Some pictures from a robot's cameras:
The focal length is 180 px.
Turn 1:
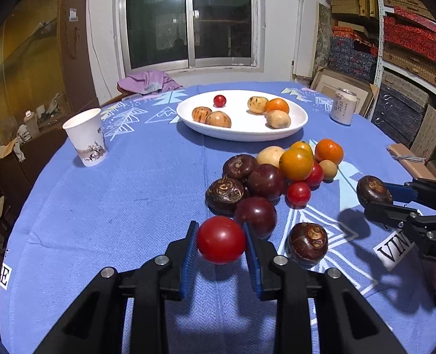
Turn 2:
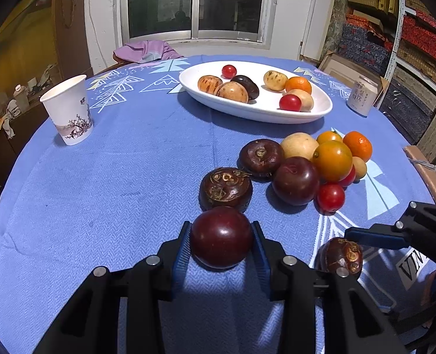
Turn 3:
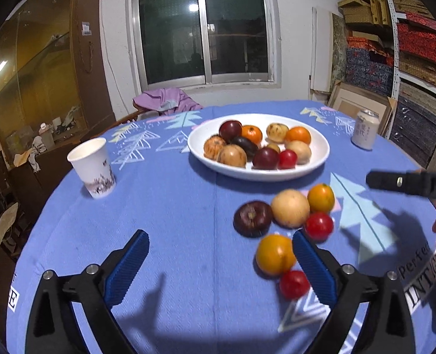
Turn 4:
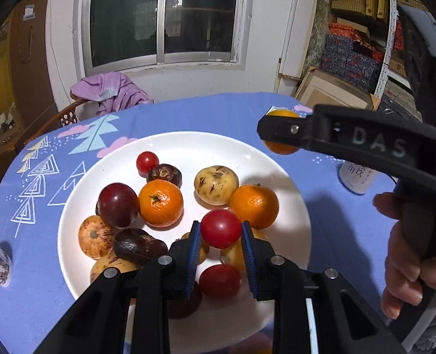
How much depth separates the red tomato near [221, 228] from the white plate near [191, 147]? 14.1 cm
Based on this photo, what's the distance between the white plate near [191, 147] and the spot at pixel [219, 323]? 21.3 cm
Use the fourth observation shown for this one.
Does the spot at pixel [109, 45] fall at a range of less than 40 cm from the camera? no
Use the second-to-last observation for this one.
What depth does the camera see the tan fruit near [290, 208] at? 17.7 cm
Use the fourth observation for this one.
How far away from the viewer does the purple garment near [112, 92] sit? 70.9 cm
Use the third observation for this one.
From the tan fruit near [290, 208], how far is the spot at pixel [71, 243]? 28.3 cm
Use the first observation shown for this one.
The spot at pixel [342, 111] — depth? 35.5 cm
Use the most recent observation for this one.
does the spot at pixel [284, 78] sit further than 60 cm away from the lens yes
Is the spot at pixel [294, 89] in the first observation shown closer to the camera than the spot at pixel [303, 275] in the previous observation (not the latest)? no
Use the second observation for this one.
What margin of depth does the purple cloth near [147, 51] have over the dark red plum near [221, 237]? 69.7 cm
